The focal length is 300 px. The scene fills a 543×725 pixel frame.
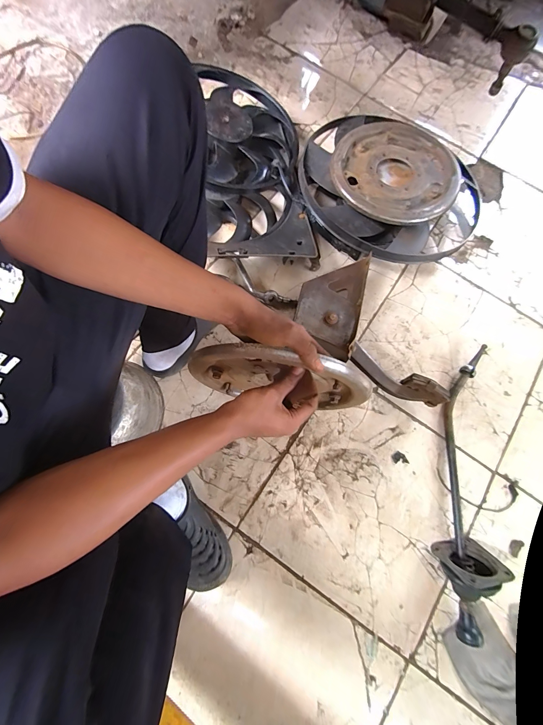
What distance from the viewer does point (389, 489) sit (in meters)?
0.62

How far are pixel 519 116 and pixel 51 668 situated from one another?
1.45 meters

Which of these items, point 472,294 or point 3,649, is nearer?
point 3,649

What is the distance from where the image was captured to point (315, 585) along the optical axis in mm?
571

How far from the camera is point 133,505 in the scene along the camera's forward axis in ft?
1.01

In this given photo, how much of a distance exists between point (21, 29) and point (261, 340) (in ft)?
3.95

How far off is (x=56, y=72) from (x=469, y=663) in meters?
1.64

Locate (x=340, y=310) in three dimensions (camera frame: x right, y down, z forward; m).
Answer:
(0.148, -0.112, 0.651)

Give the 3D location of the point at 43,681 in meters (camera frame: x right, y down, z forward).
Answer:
(-0.185, 0.259, 0.246)

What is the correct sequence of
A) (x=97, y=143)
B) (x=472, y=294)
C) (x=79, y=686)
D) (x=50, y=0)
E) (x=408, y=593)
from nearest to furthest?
(x=79, y=686) < (x=97, y=143) < (x=408, y=593) < (x=472, y=294) < (x=50, y=0)

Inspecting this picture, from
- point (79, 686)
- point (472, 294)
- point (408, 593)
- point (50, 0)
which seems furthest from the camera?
point (50, 0)

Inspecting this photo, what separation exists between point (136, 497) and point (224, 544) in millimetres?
314

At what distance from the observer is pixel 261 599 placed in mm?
563

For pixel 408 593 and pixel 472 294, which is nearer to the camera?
pixel 408 593

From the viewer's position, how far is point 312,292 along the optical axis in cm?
66.7

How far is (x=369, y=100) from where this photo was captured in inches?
34.98

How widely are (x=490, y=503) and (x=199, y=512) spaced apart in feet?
1.90

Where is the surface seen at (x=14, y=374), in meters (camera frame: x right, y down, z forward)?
(-0.249, 0.012, 0.293)

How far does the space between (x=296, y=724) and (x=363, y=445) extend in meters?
0.48

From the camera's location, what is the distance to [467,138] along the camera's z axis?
863 millimetres

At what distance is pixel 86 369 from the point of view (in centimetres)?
37.9

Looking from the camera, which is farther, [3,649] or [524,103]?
[524,103]

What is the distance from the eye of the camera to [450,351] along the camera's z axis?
0.71 m
